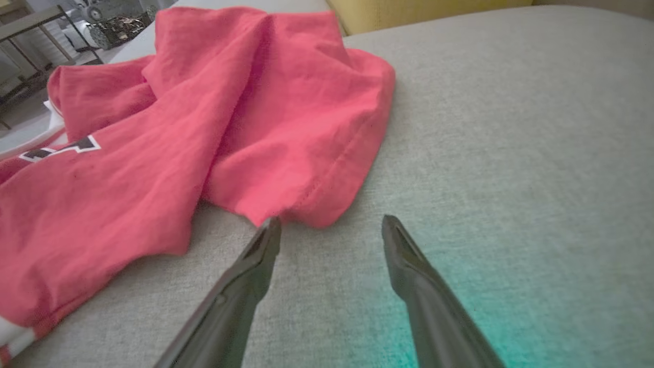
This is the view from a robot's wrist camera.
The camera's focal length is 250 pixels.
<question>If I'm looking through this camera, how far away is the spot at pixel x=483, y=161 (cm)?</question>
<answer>12.9</answer>
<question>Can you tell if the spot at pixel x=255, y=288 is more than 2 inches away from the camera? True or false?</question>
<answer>true</answer>
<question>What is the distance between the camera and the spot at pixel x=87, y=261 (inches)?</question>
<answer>4.3</answer>
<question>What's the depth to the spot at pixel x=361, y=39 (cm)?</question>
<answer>27.3</answer>
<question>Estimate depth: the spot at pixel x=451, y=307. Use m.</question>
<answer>0.065</answer>
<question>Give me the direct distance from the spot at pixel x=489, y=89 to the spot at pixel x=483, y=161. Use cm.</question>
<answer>7.2</answer>
